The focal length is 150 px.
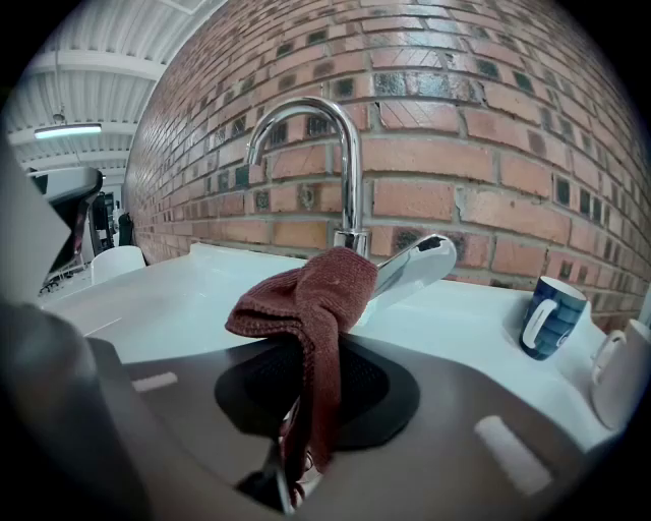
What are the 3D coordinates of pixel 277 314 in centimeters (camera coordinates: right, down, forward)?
(-3.0, 3.6, 9.2)

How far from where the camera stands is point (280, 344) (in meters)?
0.083

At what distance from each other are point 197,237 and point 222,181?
0.231 m

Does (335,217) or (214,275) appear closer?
(335,217)

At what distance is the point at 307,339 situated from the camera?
8.8cm

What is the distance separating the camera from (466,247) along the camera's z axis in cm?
17.0

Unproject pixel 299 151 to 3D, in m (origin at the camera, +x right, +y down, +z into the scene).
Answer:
(-0.043, -0.180, 0.228)

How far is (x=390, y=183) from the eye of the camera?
0.632 feet

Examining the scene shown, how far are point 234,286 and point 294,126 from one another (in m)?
0.310

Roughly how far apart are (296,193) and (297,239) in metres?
0.080

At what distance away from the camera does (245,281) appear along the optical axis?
0.267 meters

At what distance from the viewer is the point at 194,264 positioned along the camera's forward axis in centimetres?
34.8

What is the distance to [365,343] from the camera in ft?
0.281

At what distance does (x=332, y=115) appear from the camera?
0.124 meters

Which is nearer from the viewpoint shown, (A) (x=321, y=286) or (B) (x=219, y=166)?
(A) (x=321, y=286)

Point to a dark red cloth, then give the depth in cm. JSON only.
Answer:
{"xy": [311, 306], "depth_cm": 9.5}

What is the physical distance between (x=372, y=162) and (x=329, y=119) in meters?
0.091

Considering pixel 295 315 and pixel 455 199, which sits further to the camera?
pixel 455 199
